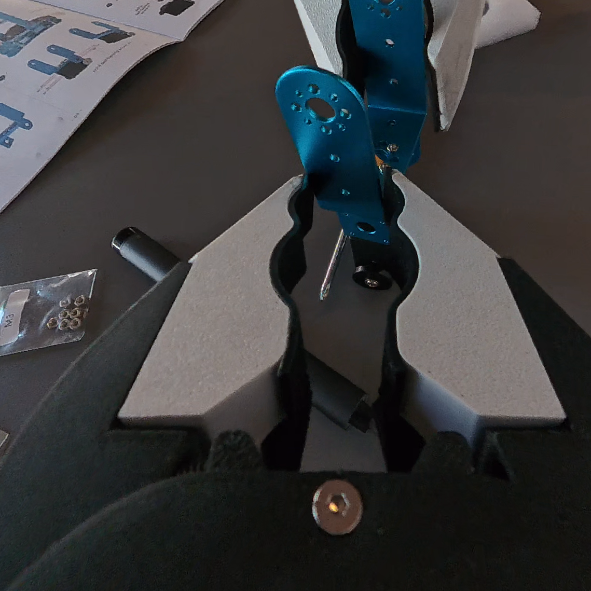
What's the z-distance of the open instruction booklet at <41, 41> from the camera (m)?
0.325 m.
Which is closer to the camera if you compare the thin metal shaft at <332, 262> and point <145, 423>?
Point <145, 423>.
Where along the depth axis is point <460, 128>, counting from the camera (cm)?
23.0 cm.
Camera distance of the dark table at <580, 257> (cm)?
18.8 cm.
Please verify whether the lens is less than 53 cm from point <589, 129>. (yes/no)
Yes.
